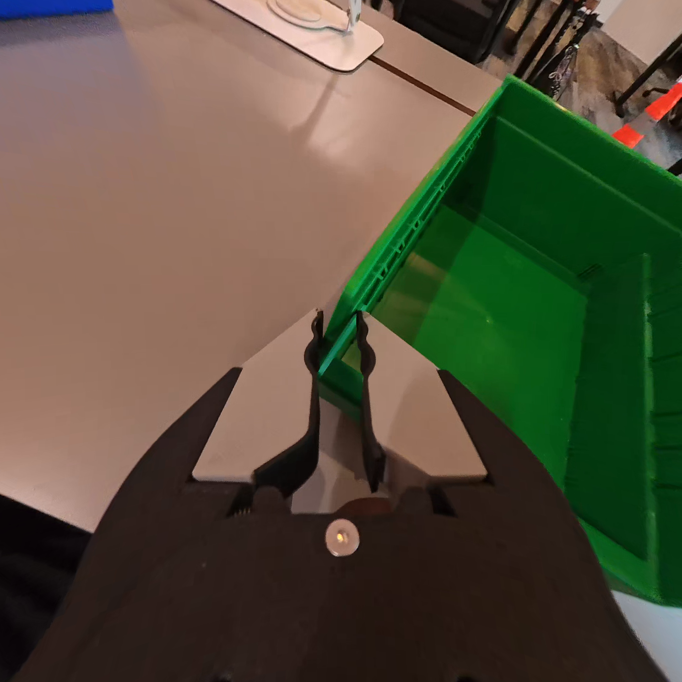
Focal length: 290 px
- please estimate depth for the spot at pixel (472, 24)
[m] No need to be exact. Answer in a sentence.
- In camera coordinates, the spot at pixel (472, 24) has a depth of 1.37m.
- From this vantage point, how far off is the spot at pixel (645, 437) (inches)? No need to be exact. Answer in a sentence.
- Looking through the camera, the spot at pixel (645, 437) is about 7in away.
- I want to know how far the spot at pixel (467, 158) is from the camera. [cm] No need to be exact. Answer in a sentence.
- In this image, the depth of the spot at pixel (467, 158) is roughly 27cm.
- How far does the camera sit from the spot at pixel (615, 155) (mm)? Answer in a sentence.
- Relative to the camera, the spot at pixel (615, 155) sits at a depth of 232mm.
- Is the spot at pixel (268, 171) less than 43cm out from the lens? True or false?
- True
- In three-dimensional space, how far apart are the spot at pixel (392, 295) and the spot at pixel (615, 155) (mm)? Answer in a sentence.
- The 3D distance between the spot at pixel (392, 295) and the spot at pixel (615, 155) comes to 213mm.
